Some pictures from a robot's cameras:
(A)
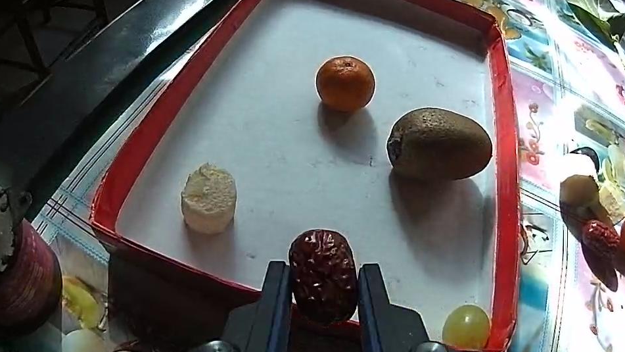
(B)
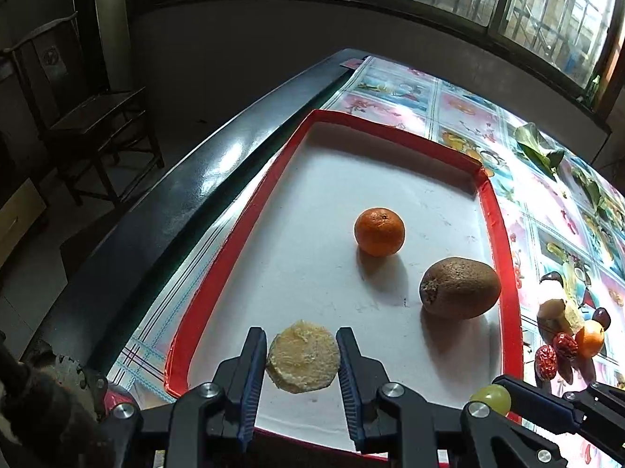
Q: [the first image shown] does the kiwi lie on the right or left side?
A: Right.
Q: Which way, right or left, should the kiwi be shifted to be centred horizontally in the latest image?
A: Left.
